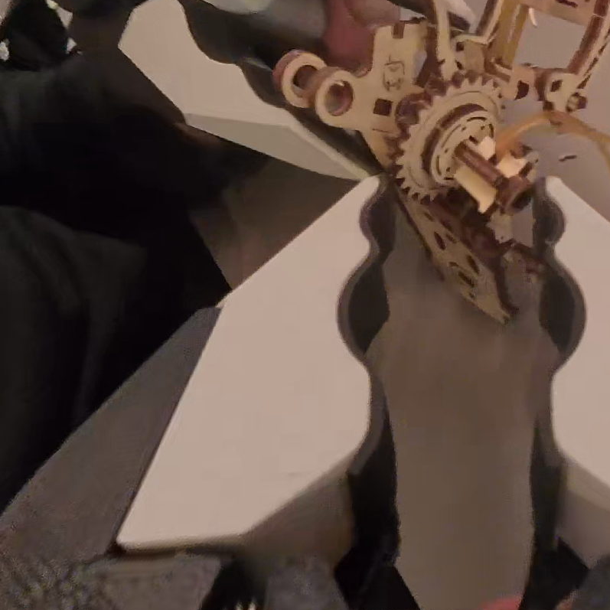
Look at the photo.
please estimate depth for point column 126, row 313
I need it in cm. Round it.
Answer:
26
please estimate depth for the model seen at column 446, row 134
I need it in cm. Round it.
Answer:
13
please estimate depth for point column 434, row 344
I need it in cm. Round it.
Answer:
21
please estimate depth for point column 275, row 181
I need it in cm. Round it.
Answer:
34
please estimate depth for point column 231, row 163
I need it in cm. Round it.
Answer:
36
